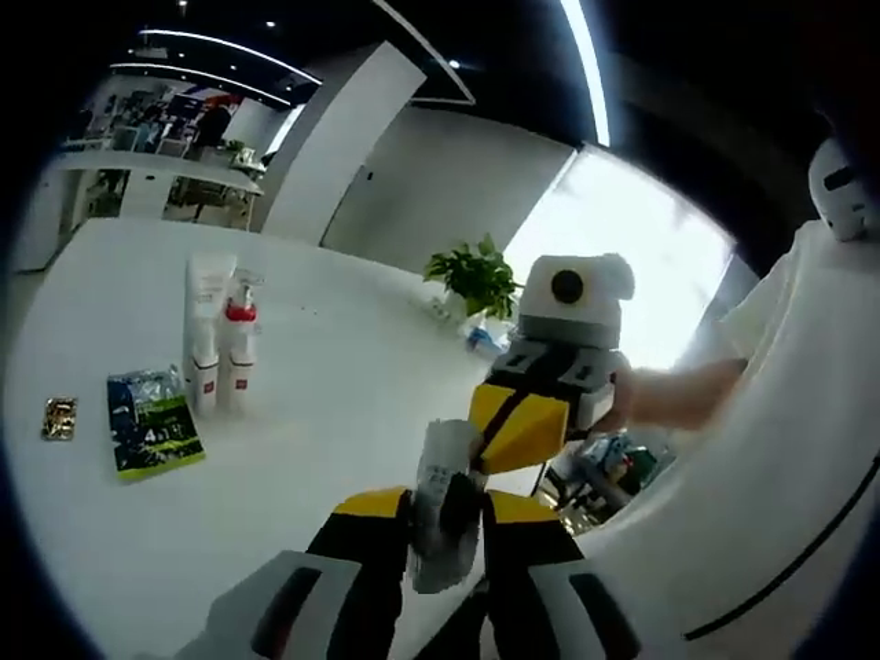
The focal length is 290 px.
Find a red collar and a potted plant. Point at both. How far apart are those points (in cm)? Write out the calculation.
Red collar: at (241, 314), depth ≈ 25.6 cm
Potted plant: at (475, 275), depth ≈ 104.5 cm
Offset across the image ≈ 41.2 cm
Depth offset = 104.5 - 25.6 = 78.9 cm
Straight-line distance = √(offset across the image² + depth offset²) = √(41.2² + 78.9²) = 89.0 cm
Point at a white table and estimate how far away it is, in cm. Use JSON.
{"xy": [316, 413], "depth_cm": 38.2}
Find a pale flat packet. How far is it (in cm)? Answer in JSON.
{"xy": [439, 497], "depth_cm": 10.2}
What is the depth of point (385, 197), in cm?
284.3
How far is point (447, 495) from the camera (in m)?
0.10
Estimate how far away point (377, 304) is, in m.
0.89
